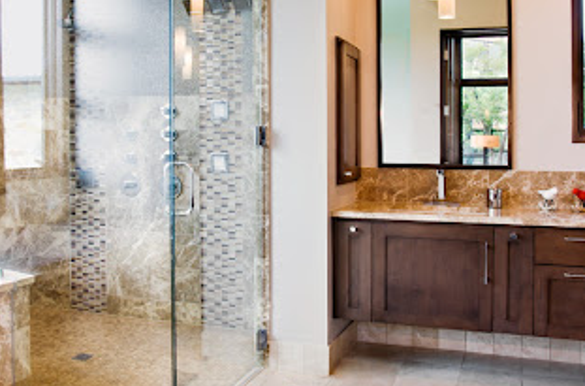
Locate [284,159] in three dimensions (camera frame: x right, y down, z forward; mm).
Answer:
(-38, -181, 3368)

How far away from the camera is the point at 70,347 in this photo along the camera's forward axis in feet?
9.40

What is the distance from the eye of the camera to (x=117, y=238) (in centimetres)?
280

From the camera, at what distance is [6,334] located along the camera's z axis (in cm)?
280

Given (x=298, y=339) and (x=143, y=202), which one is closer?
(x=143, y=202)

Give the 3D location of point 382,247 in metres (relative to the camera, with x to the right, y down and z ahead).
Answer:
(0.47, 0.27, 3.38)

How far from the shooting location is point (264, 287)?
3.45 m

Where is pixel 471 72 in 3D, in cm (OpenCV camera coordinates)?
(102, -69, 365)

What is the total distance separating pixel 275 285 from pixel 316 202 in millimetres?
497

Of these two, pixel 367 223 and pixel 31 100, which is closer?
pixel 31 100

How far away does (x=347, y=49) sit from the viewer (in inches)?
138

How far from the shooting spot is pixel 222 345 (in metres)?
3.17

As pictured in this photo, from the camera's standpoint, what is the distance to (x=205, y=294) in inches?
120

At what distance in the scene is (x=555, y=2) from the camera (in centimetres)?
350

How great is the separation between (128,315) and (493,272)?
5.68 ft

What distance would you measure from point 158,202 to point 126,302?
45 centimetres

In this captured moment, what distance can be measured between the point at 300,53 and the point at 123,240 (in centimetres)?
128

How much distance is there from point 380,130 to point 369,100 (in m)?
0.19

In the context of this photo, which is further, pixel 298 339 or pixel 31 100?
pixel 298 339

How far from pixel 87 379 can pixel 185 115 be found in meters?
1.19

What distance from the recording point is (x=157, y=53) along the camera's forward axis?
105 inches
